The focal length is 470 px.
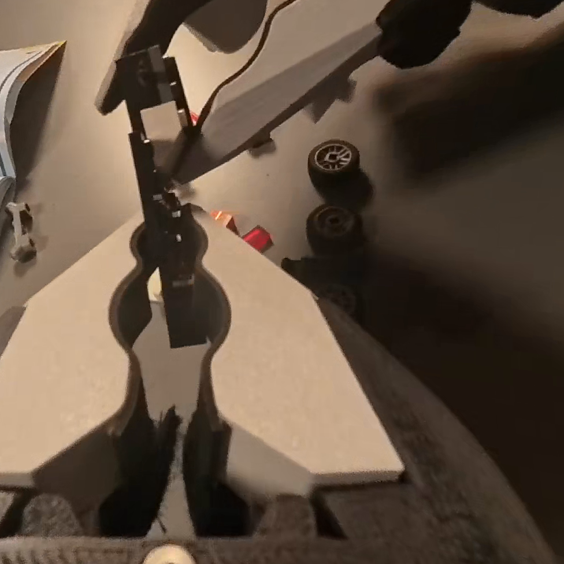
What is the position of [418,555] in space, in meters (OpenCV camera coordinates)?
(0.015, 0.033, 0.063)

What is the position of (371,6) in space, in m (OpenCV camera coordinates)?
(0.020, -0.068, 0.120)

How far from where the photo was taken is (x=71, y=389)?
7.1cm

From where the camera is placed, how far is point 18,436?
0.062m

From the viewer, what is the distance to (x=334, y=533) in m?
0.065

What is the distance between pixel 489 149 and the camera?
0.210m

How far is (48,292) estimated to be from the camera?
3.51 inches

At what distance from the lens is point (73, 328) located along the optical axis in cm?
8.2

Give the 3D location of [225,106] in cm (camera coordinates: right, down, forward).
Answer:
(-1.6, -4.8, 12.4)

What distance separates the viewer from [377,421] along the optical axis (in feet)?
0.256

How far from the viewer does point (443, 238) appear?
0.632ft

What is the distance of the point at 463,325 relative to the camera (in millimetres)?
177
